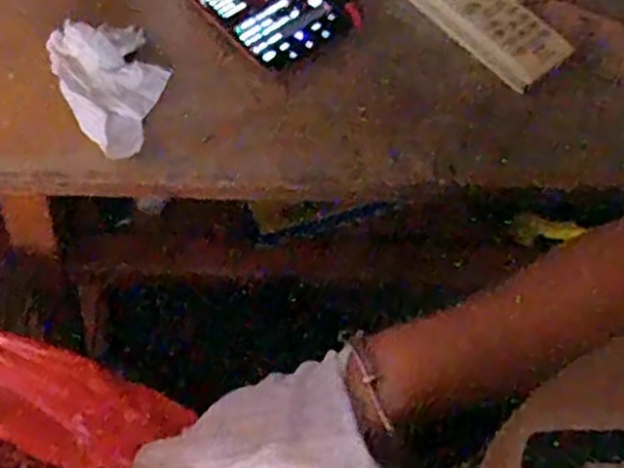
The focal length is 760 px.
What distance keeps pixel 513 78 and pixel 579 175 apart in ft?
0.249

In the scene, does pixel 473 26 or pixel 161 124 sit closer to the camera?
pixel 161 124

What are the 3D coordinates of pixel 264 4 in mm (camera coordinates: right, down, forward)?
(-31, -154, 498)

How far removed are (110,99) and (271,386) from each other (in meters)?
0.191

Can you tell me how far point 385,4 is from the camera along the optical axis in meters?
0.516

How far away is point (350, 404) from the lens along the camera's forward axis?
379 millimetres

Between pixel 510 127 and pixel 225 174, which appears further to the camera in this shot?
pixel 510 127

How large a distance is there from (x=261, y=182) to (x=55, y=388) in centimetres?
21.4

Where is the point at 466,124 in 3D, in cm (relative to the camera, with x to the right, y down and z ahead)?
(9.7, -7.0, 49.5)

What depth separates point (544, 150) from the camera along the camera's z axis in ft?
1.625

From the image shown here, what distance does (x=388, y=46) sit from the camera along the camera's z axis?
0.504 metres

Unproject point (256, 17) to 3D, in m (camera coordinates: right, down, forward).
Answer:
(-0.036, -0.144, 0.494)

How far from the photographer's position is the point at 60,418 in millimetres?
529

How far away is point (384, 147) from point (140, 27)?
0.175m

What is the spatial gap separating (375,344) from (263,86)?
178mm

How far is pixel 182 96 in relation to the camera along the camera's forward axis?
46.9 centimetres

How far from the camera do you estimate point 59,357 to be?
51.3 centimetres

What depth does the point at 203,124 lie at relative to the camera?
1.524 feet

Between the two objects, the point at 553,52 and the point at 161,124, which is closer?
the point at 161,124

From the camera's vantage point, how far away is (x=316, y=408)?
38.4 cm

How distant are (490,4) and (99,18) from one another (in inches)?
10.31
